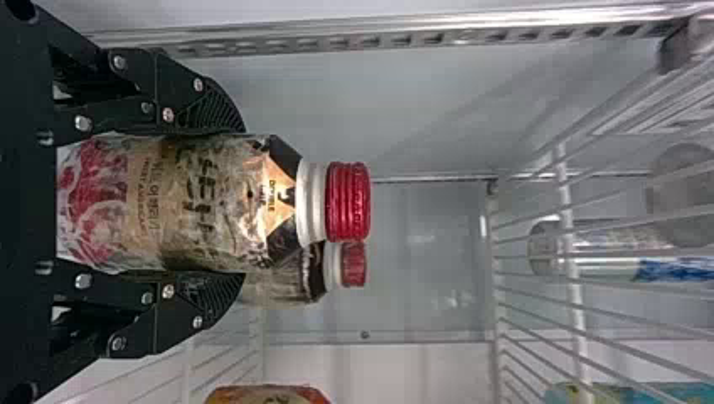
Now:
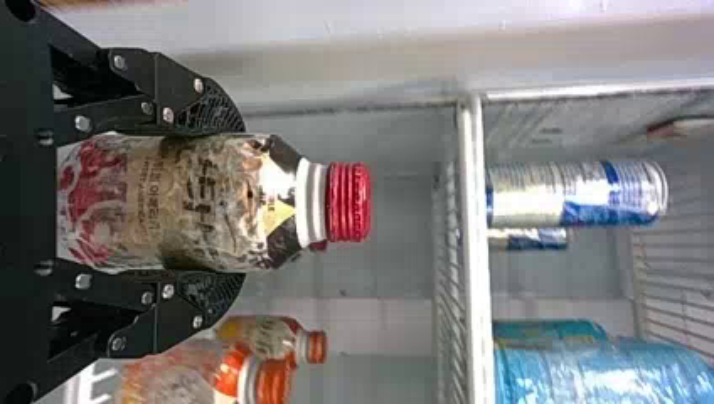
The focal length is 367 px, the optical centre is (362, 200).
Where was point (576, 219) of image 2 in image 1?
out of view
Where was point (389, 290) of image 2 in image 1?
[427, 331]
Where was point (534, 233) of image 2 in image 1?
[678, 255]
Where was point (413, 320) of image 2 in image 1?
[463, 373]
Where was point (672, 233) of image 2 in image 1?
out of view
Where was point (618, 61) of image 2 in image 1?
out of view
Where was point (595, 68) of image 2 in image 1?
out of view
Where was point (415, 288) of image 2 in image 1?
[461, 328]
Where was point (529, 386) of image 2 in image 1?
out of view
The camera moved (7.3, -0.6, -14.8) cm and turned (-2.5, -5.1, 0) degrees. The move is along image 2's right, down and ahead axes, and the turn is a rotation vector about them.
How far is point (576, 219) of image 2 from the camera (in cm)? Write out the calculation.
In image 1: out of view, so can't triangulate
Depth by eye ≈ 26.3 cm
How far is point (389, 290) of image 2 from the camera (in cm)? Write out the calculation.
In image 1: (427, 331)
Lens distortion: small
Corrected for the turn = (427, 331) rotated by (2.5, 5.1, 0) degrees = (460, 316)
Shift in x = 460 - 389 = 71 px
Pixels from centre = 460 - 362 = 98 px
Depth = (focal length × move right - pixels from centre × move ahead) / shift = (367 × 7.3 - 98 × (-14.8)) / 71 = (2679.1 - (-1450.4)) / 71 = 4129.5 / 71 = 58.2 cm
